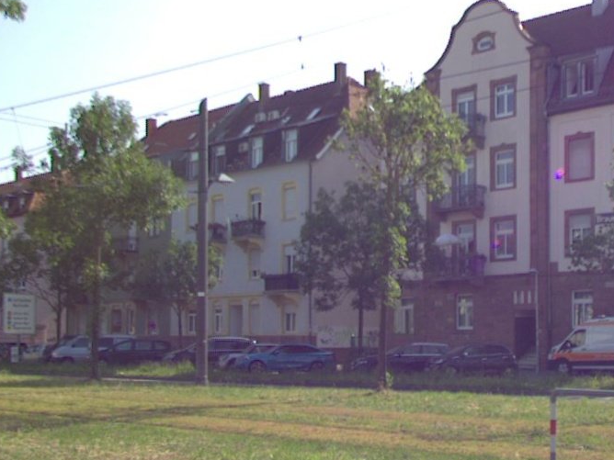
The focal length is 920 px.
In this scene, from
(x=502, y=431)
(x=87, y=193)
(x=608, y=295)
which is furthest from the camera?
(x=608, y=295)

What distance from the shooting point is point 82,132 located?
3048 cm

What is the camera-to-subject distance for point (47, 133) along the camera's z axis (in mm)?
31767

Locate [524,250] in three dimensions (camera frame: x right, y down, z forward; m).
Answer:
(10.37, 0.92, 42.89)

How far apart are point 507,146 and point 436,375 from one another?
16.2 metres

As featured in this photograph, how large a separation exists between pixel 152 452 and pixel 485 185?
36.6 metres

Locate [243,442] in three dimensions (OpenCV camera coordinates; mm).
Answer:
(-770, 2526, 11203)

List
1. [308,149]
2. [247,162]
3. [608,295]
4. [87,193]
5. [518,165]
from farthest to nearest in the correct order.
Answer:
[247,162] → [308,149] → [518,165] → [608,295] → [87,193]

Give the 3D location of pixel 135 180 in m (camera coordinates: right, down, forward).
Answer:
(-5.34, -1.47, 30.13)

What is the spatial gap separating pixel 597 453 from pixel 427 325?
37273 mm

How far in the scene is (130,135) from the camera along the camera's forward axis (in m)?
31.3

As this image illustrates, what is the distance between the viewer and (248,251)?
58.8 m

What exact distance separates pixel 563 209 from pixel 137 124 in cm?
1995

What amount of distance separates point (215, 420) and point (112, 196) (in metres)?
16.0

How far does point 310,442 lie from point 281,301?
4508 cm

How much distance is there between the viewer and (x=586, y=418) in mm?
14456

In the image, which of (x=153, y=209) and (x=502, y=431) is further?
(x=153, y=209)

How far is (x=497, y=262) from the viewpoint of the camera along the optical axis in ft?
144

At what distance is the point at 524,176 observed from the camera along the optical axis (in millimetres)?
43308

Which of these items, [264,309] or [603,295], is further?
[264,309]

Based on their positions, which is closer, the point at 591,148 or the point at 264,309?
the point at 591,148

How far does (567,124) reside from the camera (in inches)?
1656

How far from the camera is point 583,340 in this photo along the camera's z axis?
36.7 m
